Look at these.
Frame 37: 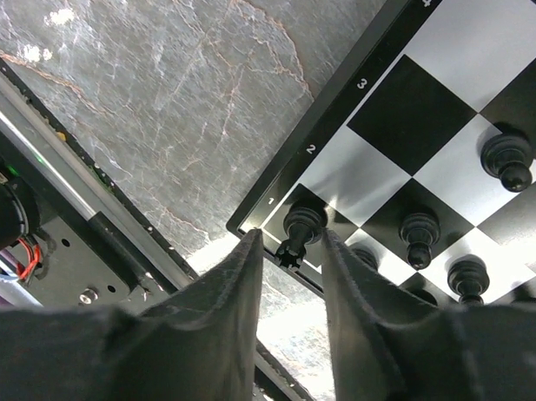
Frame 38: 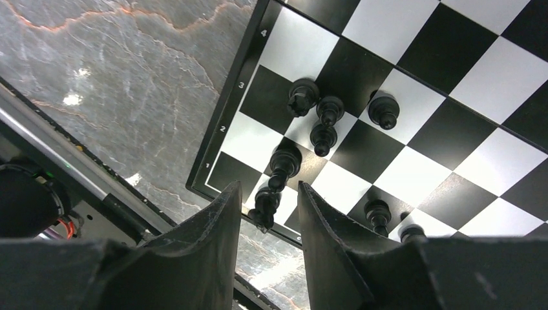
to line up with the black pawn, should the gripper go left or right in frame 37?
right
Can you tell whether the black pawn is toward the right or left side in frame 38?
right
